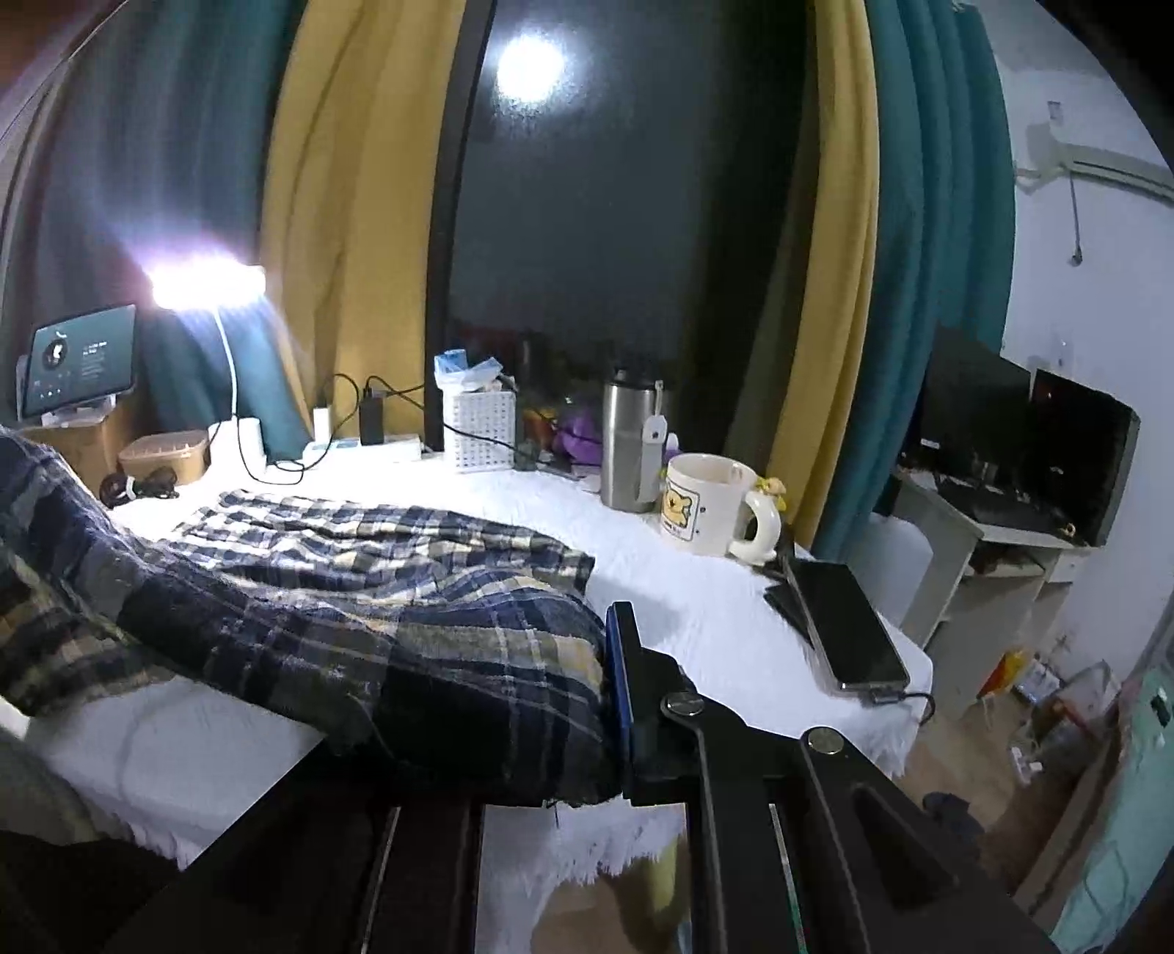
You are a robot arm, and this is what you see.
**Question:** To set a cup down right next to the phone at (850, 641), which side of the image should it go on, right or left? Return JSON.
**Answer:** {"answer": "right"}

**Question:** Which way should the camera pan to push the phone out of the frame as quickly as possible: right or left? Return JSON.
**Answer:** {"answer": "left"}

